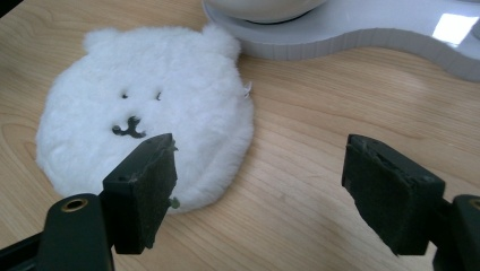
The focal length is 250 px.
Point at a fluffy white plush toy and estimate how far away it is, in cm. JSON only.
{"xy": [152, 85], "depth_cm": 16.4}
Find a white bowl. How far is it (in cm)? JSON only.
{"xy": [262, 11], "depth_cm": 16.1}
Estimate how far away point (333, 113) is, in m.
0.159
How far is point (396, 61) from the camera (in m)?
0.168
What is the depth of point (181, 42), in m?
0.165
